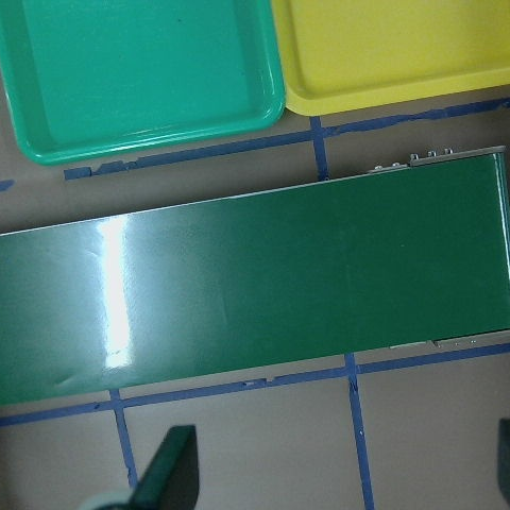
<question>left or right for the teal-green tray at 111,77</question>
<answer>left</answer>
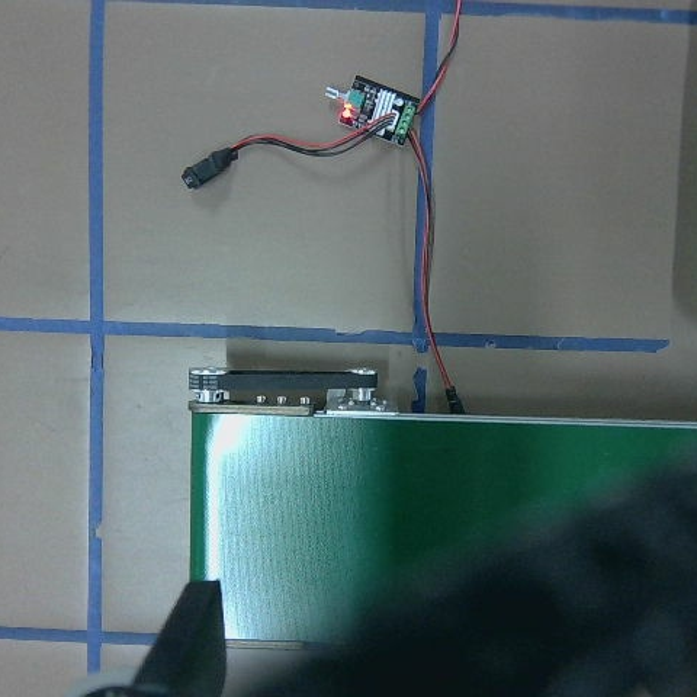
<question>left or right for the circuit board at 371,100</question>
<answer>left</answer>
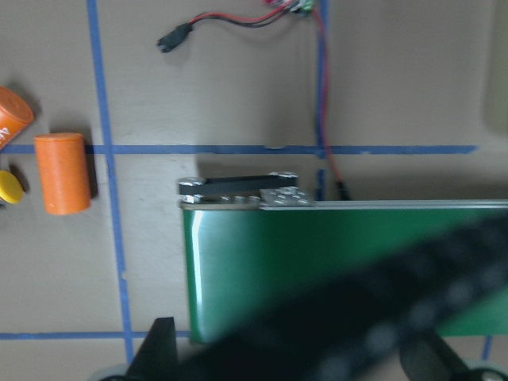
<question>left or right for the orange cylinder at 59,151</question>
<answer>left</answer>
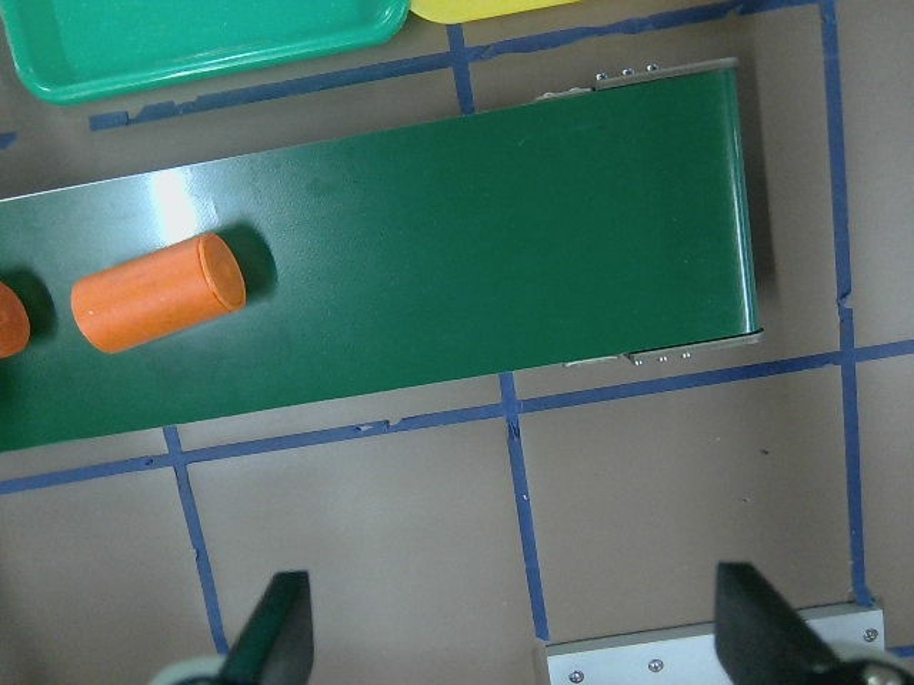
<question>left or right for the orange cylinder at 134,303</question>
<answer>left</answer>
